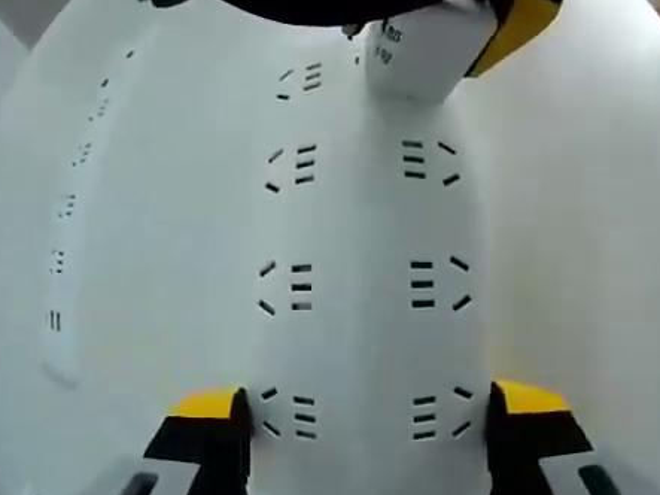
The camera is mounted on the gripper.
Operator: Is the white block-shaped charger at x=414, y=55 more remote from the camera than pixel x=556, y=410? Write 1 for yes and 0 for no.
Robot: 1
Operator: Tell me how far into the scene the white desk at x=616, y=242 sits, measured from the camera. In inches, please.
Robot: approx. 4.3 inches
Operator: What is the depth value of the long white plastic power strip at x=362, y=301 (inches)?
Robot: approx. 3.9 inches
Operator: Please report the distance between the lens and pixel x=352, y=227. In inches, please.
Robot: approx. 4.2 inches
Operator: How much farther off is pixel x=136, y=258 than pixel x=566, y=252 (inches)?
Robot: approx. 1.3 inches
Operator: Let me know the depth of pixel x=265, y=82. In inches, please.
Robot: approx. 6.1 inches
Operator: Please tell me the depth of pixel x=404, y=58 as seen from the camera. In inches, please.
Robot: approx. 3.8 inches
